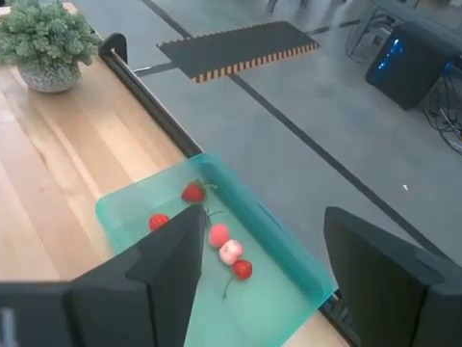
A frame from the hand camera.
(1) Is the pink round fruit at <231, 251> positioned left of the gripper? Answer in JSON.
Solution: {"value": true}
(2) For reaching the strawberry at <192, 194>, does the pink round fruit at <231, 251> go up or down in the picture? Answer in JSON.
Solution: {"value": "up"}
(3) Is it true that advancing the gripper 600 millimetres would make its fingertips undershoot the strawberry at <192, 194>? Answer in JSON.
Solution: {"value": false}
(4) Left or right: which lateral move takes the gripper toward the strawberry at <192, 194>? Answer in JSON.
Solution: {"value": "left"}
